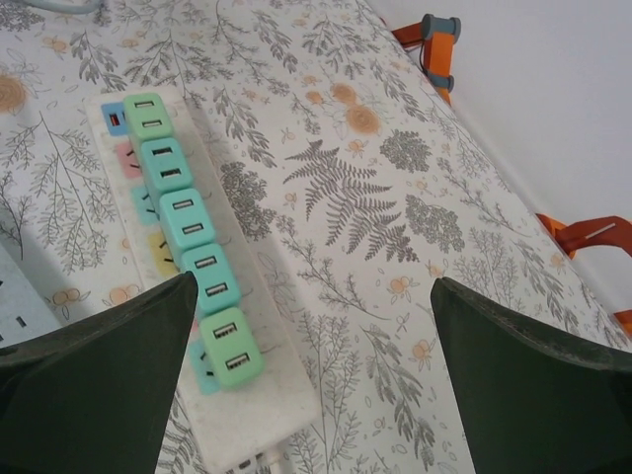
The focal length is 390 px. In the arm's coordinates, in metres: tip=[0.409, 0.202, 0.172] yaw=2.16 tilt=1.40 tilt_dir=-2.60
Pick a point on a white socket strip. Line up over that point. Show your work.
White socket strip: pixel (244, 422)
Where the gripper would land: (261, 358)
Error right in the image ≈ -0.007 m
Error up in the image ≈ -0.039 m
Image right, in the arm's axes = (cos(yaw), sin(yaw)) = (cos(2.16), sin(2.16)) = (-0.556, 0.831)
Image up, in the arm's axes = (-sin(yaw), cos(yaw)) = (-0.831, -0.556)
Move = error right · image right + error up · image up = -0.007 · (-0.556, 0.831) + (-0.039) · (-0.831, -0.556) = (0.036, 0.016) m
Goal = tip + move = (0.409, 0.202) + (0.036, 0.016) = (0.445, 0.218) m
Distance to move = √(0.036² + 0.016²) = 0.039 m
Lined up before the move (within 0.02 m)? 0.039 ≥ 0.02, so no
